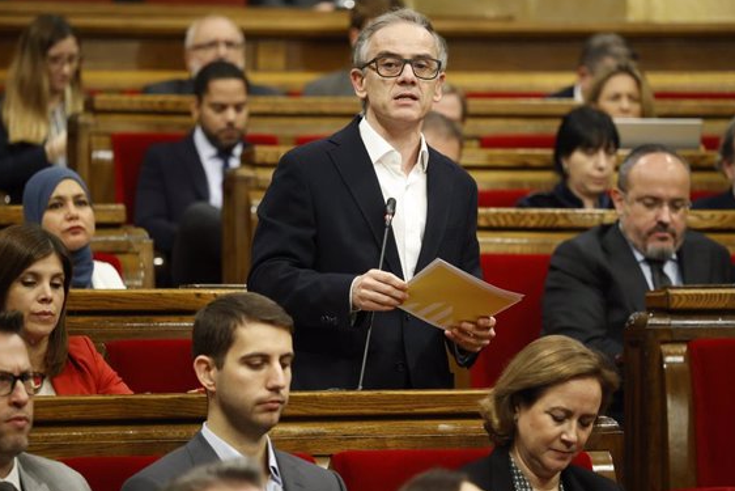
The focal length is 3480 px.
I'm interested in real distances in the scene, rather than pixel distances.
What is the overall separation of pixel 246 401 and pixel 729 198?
387 cm

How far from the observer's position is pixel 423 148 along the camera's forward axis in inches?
201

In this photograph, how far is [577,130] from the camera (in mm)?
7558

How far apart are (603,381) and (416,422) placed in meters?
0.26

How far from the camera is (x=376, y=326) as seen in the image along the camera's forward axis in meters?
5.00

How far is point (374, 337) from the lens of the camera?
5.01m

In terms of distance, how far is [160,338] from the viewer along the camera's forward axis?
18.2ft

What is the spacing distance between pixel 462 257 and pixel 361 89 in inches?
11.5

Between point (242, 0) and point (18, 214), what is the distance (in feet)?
22.0

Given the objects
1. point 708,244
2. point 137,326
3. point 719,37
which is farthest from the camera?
point 719,37

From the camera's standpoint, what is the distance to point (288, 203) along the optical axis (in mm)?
4997

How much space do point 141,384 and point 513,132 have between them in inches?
163

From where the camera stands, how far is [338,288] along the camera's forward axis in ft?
15.6

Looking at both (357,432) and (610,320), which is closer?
(357,432)

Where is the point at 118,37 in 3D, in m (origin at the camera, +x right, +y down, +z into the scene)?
(-0.81, -0.68, 11.39)

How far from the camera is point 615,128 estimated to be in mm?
7644

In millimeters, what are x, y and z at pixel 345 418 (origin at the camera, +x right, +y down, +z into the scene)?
(-29, 232, 4681)

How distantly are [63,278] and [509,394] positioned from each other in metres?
0.80

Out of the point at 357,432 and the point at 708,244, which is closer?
the point at 357,432

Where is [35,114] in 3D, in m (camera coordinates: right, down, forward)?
(-0.84, -0.33, 8.86)

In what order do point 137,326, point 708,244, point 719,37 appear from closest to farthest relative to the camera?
1. point 137,326
2. point 708,244
3. point 719,37

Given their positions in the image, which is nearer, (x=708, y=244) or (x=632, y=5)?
(x=708, y=244)

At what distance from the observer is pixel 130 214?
8.67 metres
